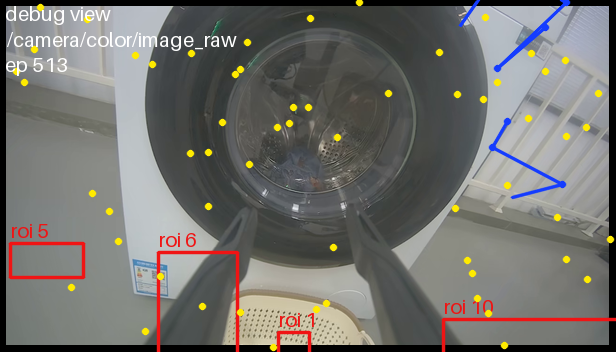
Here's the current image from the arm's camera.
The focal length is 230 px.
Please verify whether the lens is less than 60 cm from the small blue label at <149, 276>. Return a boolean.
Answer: true
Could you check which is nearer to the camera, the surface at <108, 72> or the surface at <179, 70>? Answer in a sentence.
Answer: Between the surface at <179, 70> and the surface at <108, 72>, the nearer to the camera turns out to be the surface at <179, 70>.
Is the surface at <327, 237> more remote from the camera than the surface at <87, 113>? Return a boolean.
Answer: false
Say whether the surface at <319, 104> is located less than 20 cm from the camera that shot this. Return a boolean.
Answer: false
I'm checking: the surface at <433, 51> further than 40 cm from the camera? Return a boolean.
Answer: false
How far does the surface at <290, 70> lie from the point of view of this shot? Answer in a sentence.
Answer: From the lens, the surface at <290, 70> is about 32.5 cm away.
